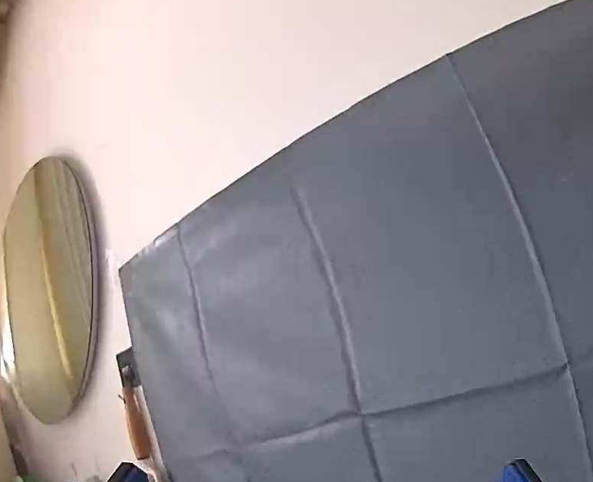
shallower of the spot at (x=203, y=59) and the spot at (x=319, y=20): spot at (x=319, y=20)
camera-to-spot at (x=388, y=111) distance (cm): 45.9
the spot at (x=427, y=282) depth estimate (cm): 41.6
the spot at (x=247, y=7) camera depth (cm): 61.3
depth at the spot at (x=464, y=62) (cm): 41.1
